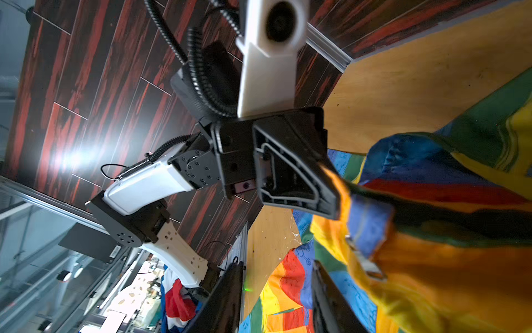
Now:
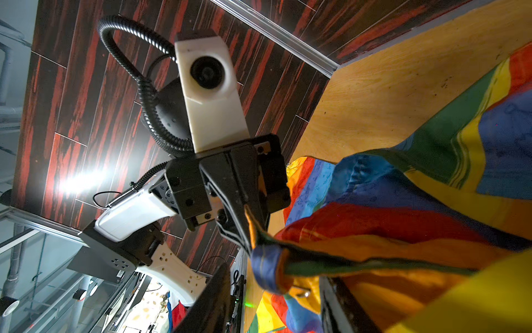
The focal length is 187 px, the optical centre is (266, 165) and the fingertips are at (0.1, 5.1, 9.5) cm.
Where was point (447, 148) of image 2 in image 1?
[492, 134]
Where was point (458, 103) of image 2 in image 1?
[505, 90]
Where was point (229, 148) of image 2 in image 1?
[280, 113]
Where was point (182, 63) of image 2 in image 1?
[263, 4]
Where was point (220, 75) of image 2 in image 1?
[291, 27]
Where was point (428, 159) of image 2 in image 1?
[470, 145]
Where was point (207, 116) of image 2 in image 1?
[263, 75]
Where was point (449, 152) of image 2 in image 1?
[494, 138]
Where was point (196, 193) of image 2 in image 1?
[242, 157]
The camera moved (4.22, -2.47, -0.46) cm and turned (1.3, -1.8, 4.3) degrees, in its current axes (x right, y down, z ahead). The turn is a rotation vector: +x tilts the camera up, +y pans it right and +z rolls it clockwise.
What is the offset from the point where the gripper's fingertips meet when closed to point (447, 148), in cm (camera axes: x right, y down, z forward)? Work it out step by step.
Match in image 1: (492, 134)
Lens distortion: small
With the camera's turn undone = (492, 134) rotated by (-1.3, 1.8, -4.3) degrees = (503, 120)
Disparity in x = 503 − 447 = 56 px
Pixels from centre = 503 − 266 = 237 px
Depth = (focal length × move right − pixels from centre × move ahead) / disparity = (187 × 4.22 − 237 × (-0.46)) / 56 = (789.14 − (-109.02)) / 56 = 898.16 / 56 = 16.0 cm
Right of the camera = (x − centre x) × depth / focal length = (447 − 266) × 16.0 / 187 = 15.5 cm
Down from the camera = (y − centre y) × depth / focal length = (148 − 165) × 16.0 / 187 = -1.5 cm
From the fingertips = (right, down, depth) − fingertips = (15.5, -1.5, 16.0) − (0.1, 5.1, 9.5) = (15.4, -6.6, 6.5) cm
Between the fingers? no
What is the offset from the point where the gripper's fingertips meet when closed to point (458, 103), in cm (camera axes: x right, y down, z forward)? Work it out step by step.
Match in image 1: (505, 90)
Lens distortion: small
With the camera's turn undone = (505, 90) rotated by (-1.3, 1.8, -4.3) degrees = (512, 73)
Disparity in x = 512 − 458 = 54 px
Pixels from centre = 512 − 266 = 246 px
Depth = (focal length × move right − pixels from centre × move ahead) / disparity = (187 × 4.22 − 246 × (-0.46)) / 54 = (789.14 − (-113.16)) / 54 = 902.3 / 54 = 16.7 cm
Right of the camera ≈ 17.3 cm
Down from the camera ≈ -5.2 cm
From the fingertips = (right, down, depth) − fingertips = (17.3, -5.2, 16.7) − (0.1, 5.1, 9.5) = (17.2, -10.3, 7.2) cm
Between the fingers? no
